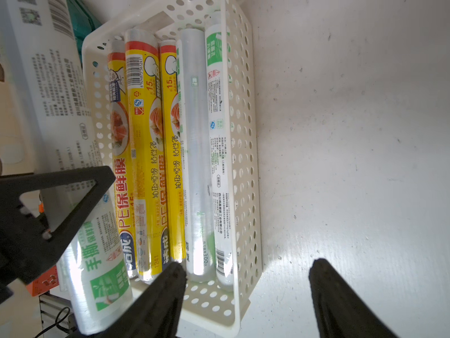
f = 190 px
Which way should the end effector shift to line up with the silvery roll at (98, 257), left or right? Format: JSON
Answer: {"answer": "left"}
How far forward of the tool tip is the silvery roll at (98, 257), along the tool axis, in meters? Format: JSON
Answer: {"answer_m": 0.054}
